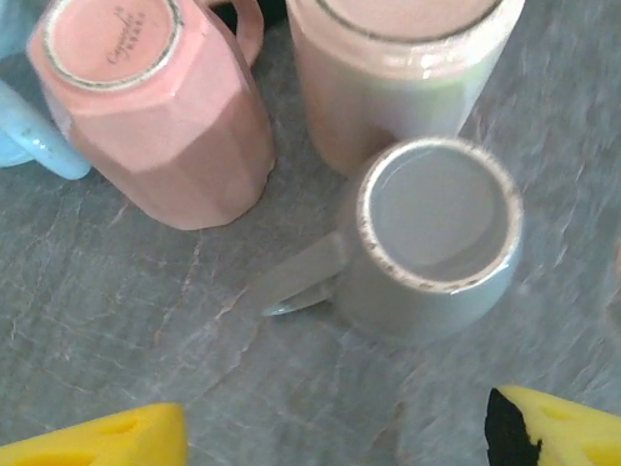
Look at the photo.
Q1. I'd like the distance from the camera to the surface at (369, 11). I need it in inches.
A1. 6.2 in

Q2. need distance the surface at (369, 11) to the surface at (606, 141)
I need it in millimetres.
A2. 179 mm

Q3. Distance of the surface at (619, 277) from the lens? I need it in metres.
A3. 0.245 m

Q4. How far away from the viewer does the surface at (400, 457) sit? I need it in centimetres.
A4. 23.2 cm

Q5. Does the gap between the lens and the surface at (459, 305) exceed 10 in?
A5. no

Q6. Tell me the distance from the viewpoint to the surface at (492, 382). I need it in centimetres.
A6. 23.7 cm

